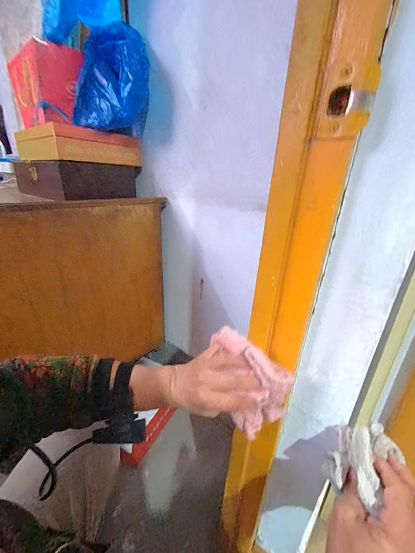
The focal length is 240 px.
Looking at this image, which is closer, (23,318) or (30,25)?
(23,318)

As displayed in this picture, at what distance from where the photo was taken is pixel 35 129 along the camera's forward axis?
2.037 ft

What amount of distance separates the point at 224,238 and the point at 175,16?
56.3cm

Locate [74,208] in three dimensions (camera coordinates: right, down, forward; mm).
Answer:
(-324, -166, 576)

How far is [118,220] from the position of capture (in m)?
0.675

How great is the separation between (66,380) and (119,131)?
2.264 ft

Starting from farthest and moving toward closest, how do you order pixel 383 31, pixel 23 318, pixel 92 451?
pixel 23 318 > pixel 92 451 > pixel 383 31

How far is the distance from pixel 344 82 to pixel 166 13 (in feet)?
2.146

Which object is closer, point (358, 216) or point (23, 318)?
point (358, 216)

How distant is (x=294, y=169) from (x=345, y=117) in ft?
0.181

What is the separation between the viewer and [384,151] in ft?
0.708

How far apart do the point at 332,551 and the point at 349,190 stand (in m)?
0.348

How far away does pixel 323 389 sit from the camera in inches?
12.13

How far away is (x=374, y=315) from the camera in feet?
0.829

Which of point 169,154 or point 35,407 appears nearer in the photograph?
point 35,407

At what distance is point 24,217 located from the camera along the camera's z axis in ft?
1.662

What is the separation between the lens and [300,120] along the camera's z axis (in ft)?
0.735

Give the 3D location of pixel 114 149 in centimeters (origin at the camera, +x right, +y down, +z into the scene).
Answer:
(-27.8, -38.2, 71.0)

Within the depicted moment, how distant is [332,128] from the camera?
0.217m

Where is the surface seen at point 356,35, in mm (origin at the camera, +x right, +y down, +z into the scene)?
(123, -199, 195)

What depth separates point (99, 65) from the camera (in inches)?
22.25

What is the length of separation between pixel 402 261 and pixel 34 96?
102.9cm

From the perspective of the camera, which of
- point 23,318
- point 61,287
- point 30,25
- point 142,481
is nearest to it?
point 23,318
